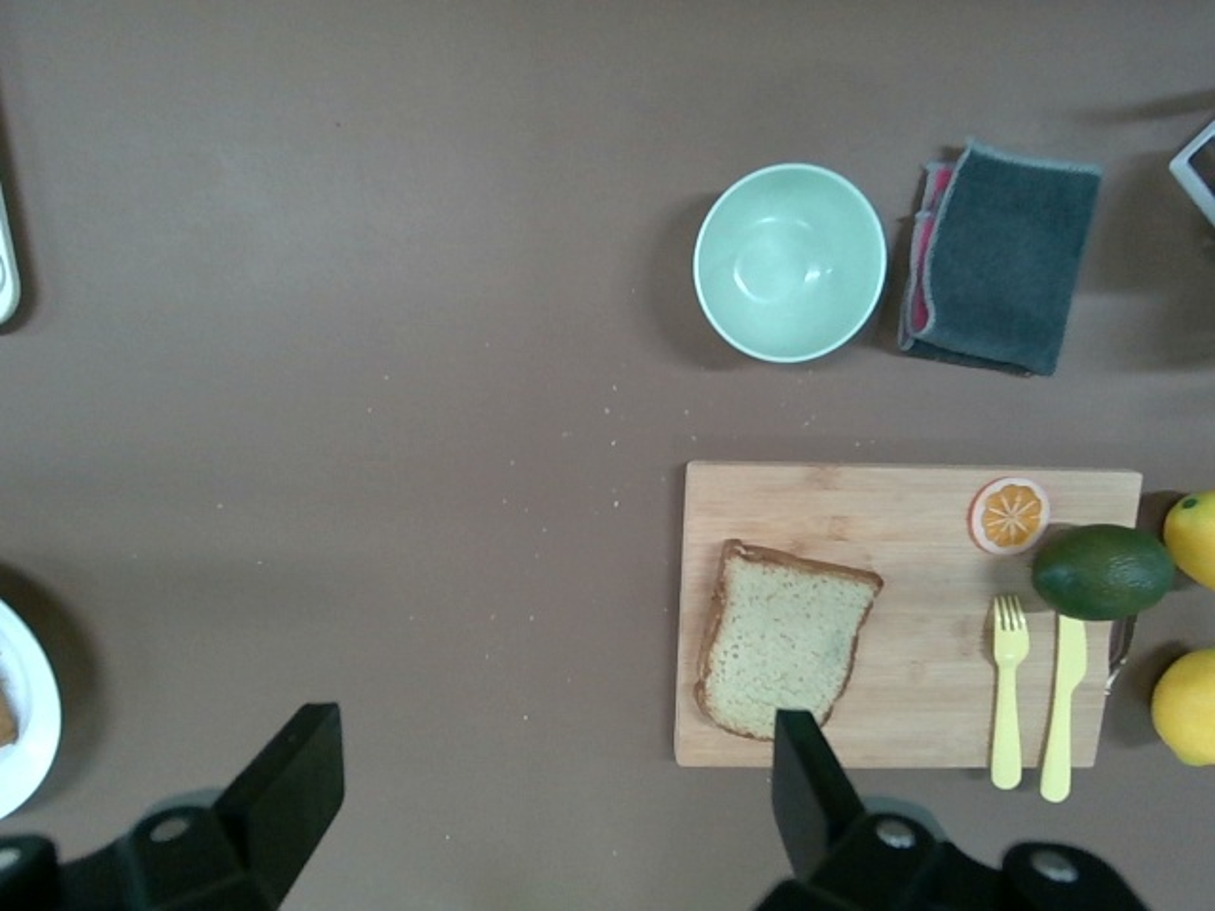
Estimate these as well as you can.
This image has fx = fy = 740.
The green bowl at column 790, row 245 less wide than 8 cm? no
